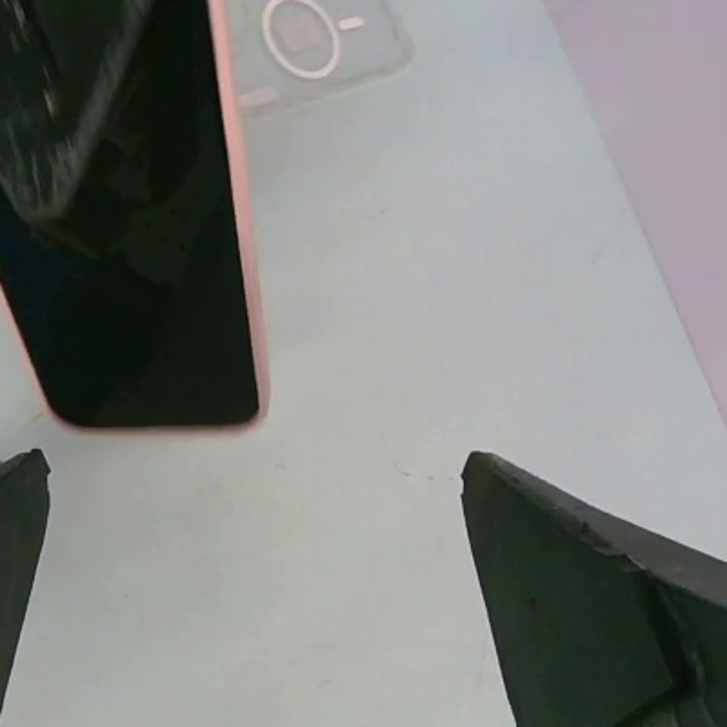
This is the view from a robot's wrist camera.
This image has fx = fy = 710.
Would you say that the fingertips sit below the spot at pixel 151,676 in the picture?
no
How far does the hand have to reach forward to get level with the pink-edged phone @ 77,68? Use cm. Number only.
7.2
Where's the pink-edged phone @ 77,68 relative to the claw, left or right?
left
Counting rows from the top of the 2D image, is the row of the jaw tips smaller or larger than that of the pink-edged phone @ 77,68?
larger
